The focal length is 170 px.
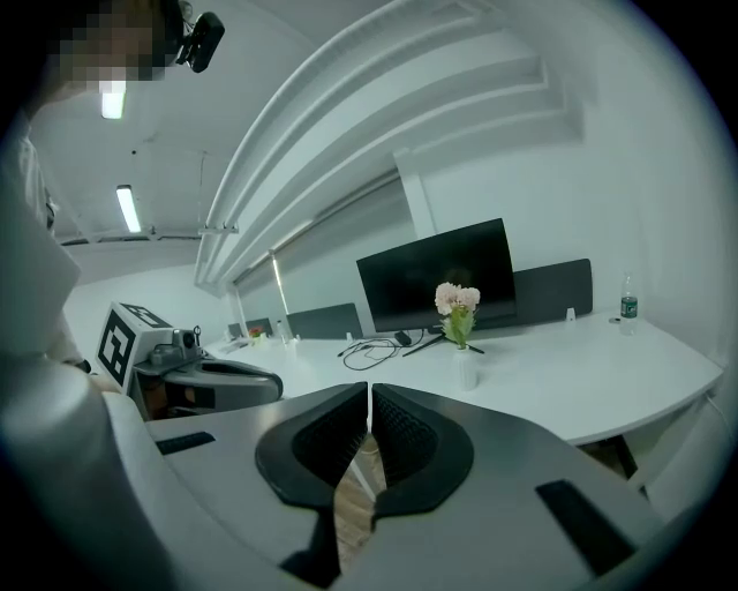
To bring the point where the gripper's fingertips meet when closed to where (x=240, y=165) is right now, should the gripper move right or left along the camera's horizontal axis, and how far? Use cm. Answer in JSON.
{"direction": "left", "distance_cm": 81.1}

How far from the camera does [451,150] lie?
2.266 ft

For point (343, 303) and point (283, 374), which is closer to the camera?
point (283, 374)

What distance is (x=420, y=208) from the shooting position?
0.815 metres

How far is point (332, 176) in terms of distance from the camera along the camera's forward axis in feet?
3.417

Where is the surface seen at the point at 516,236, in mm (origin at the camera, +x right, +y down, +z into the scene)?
(661, -269, 635)

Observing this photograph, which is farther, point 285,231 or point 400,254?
point 285,231

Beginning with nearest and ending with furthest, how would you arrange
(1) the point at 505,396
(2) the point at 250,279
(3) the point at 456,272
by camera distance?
1. (1) the point at 505,396
2. (3) the point at 456,272
3. (2) the point at 250,279

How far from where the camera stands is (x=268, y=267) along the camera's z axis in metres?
2.019

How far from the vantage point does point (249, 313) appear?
2.594 m

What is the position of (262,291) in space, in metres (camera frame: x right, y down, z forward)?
(-1.506, -0.053, 2.204)

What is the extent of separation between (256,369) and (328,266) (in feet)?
4.542

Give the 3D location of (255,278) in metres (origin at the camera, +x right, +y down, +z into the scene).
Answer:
(-1.675, -0.241, 2.267)

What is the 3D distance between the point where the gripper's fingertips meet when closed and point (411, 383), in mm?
510

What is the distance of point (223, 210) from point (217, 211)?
0.052m

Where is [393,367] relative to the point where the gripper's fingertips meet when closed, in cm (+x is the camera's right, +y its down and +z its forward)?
(10.1, 23.8, 56.1)

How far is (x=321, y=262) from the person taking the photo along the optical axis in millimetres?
1510

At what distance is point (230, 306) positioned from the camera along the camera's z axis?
2660mm

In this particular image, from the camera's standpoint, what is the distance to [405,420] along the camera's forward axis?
0.233 feet

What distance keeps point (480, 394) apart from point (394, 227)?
1024 mm

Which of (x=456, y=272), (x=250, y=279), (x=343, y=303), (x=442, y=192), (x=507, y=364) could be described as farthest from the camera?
(x=250, y=279)

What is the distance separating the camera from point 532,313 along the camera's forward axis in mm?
595

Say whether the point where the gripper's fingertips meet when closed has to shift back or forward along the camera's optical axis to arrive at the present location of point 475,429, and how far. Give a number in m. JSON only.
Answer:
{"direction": "back", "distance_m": 0.056}

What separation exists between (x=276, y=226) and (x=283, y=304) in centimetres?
90.0

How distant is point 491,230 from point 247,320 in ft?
11.404

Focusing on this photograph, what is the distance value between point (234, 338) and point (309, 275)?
1.849m

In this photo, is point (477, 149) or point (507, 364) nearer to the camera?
point (507, 364)
